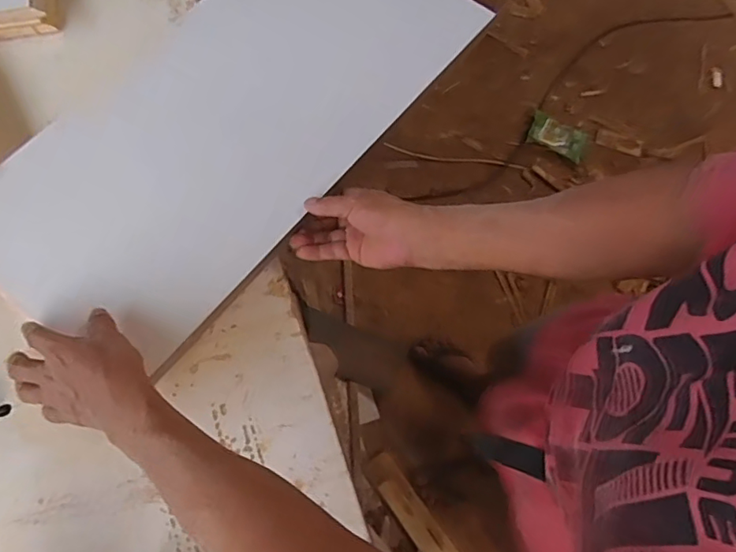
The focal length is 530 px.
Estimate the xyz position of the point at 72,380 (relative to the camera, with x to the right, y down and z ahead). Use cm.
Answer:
(-22.8, 8.1, 40.0)

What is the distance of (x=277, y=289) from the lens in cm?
55.0

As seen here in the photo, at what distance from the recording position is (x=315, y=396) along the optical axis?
20.68 inches

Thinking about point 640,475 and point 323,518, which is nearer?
point 640,475

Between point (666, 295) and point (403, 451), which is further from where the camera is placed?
point (403, 451)

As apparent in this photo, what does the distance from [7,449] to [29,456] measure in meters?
0.021

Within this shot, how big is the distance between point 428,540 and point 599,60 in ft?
4.733

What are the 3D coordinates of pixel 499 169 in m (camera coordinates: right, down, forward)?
(0.366, -0.298, 1.510)

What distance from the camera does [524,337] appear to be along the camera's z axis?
2.440 ft

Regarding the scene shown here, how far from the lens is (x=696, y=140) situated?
5.096ft

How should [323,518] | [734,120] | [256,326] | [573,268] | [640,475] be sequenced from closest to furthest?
[640,475], [323,518], [573,268], [256,326], [734,120]

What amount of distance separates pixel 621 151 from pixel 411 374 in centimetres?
89.0

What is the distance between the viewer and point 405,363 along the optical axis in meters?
1.289

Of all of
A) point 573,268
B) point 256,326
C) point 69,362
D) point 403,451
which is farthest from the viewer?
point 403,451

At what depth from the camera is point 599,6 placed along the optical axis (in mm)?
1669

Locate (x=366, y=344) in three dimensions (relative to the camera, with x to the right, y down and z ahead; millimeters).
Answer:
(-5, 165, 1290)

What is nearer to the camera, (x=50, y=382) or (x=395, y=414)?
(x=50, y=382)

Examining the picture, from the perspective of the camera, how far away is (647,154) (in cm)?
155.7

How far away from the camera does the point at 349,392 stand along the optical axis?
125.9 cm

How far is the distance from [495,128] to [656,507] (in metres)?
1.464

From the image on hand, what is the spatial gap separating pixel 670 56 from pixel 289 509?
186.9 centimetres

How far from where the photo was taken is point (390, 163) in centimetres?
142.6

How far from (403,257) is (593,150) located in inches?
48.68
